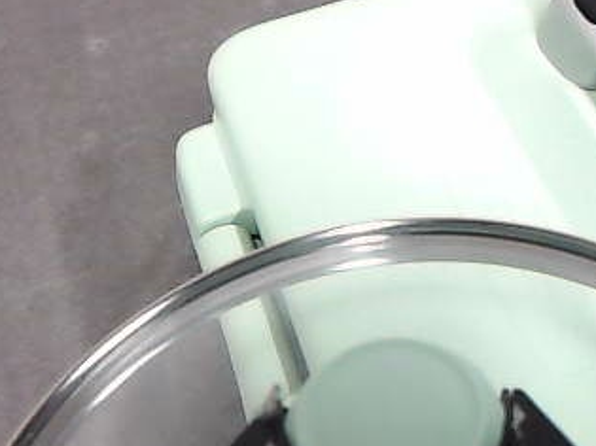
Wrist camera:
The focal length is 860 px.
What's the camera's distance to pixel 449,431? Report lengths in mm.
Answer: 106 mm.
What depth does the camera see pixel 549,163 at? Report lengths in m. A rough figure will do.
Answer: 0.31 m.
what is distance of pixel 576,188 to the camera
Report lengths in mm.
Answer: 303 mm.
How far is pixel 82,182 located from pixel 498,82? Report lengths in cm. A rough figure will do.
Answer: 22 cm.
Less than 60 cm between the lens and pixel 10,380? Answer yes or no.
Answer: Yes.
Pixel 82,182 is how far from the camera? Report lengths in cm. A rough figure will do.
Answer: 45 cm.
